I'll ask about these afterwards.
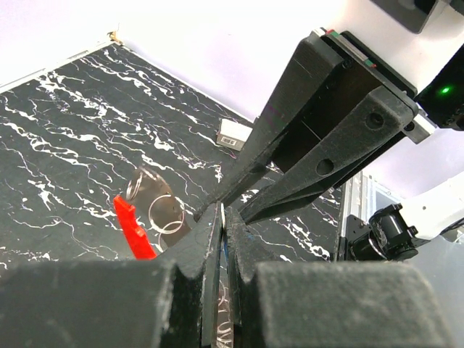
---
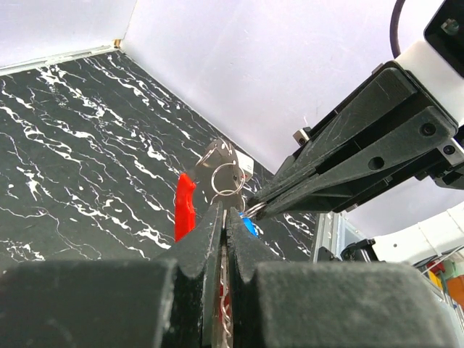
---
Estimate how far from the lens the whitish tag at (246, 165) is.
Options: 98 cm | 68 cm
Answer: 68 cm
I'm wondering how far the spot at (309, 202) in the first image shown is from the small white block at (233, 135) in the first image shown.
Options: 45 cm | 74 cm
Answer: 45 cm
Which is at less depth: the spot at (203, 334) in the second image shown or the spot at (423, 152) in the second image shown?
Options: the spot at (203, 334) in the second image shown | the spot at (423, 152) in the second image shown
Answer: the spot at (203, 334) in the second image shown
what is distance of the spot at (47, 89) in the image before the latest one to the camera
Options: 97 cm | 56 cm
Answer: 56 cm
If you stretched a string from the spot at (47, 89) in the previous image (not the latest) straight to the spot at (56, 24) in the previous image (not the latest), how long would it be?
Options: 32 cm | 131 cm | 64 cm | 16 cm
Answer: 16 cm
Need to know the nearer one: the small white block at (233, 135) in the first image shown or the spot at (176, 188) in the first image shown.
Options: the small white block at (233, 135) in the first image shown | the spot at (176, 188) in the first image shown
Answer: the spot at (176, 188) in the first image shown
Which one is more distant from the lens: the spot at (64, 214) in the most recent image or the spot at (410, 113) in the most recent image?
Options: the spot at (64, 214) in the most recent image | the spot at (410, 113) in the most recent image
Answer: the spot at (64, 214) in the most recent image
